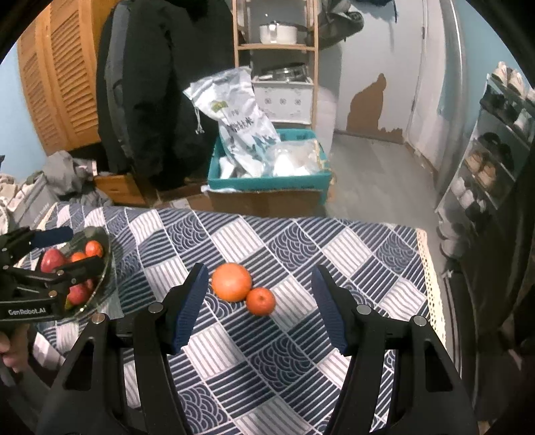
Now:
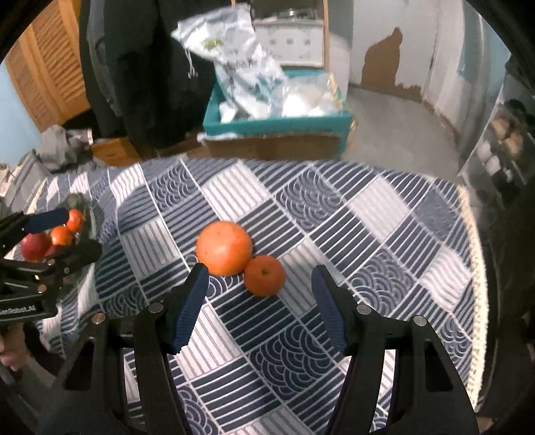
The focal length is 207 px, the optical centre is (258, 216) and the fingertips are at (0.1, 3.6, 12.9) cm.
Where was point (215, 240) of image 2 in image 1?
[223, 275]
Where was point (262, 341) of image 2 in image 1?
[259, 348]
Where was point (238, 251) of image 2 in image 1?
[241, 283]
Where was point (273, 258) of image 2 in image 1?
[266, 289]
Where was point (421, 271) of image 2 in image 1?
[380, 297]
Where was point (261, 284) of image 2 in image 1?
[258, 307]
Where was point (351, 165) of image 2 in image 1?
[326, 220]
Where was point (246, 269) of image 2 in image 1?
[247, 297]
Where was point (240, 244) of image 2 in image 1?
[242, 278]
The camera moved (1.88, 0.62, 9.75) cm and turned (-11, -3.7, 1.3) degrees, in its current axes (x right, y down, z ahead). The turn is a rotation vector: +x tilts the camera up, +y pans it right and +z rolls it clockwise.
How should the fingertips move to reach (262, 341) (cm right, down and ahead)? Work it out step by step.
In image 1: (259, 348)
Lens distortion: too large to triangulate
Depth ≈ 19.7 cm
Right of the camera ≈ 0.4 cm
Down from the camera ≈ 13.7 cm
Offset = (right, down, depth) − fingertips = (0.4, 13.7, 19.7) − (0.1, 3.6, 12.9) = (0.3, 10.1, 6.8) cm
If I closed now, would that point be between the fingertips? no
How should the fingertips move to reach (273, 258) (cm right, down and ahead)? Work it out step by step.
In image 1: (266, 289)
Lens distortion: too large to triangulate
Depth ≈ 21.1 cm
Right of the camera = (x − centre x) × depth / focal length = (273 − 258) × 21.1 / 207 = 1.5 cm
Down from the camera = (y − centre y) × depth / focal length = (258 − 216) × 21.1 / 207 = 4.3 cm
Offset = (right, down, depth) − fingertips = (1.5, 4.3, 21.1) − (0.1, 3.6, 12.9) = (1.4, 0.7, 8.2) cm
If I closed now, would that point be between the fingertips? no
